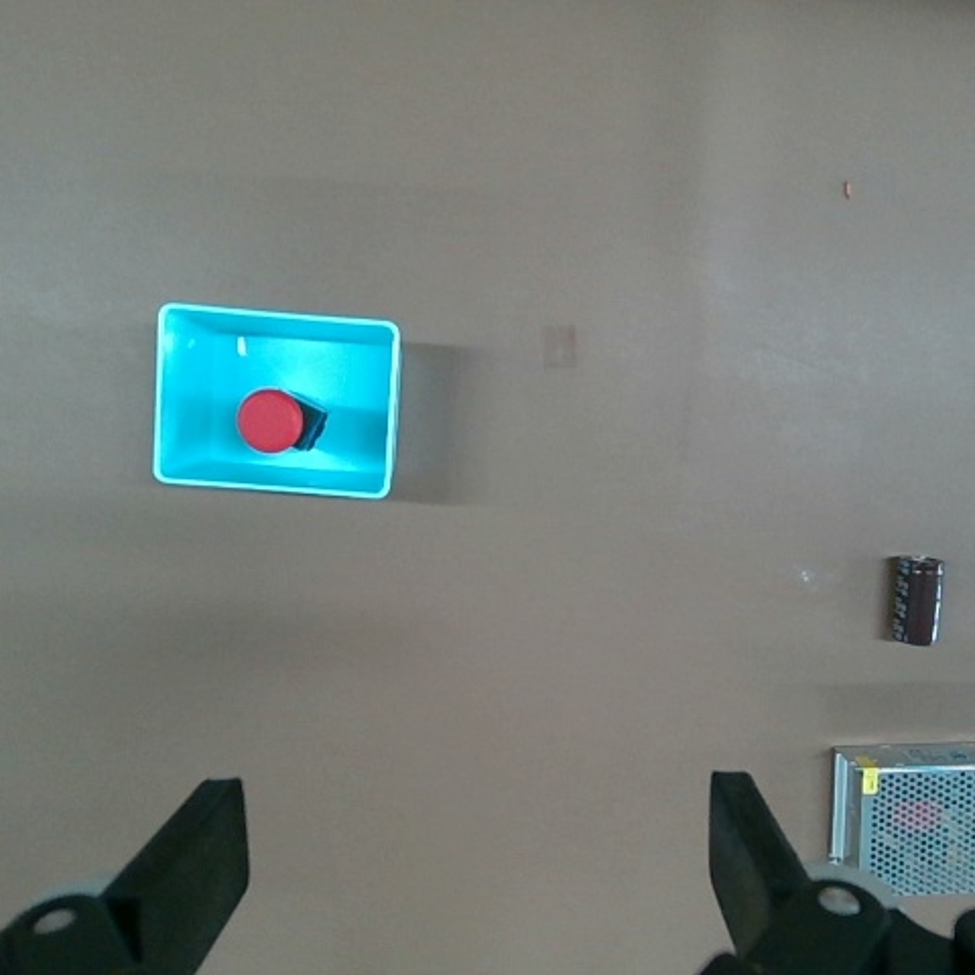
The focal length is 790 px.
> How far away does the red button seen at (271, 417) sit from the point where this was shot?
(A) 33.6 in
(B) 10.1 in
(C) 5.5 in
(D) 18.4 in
D
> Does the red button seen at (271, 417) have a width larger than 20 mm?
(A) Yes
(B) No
A
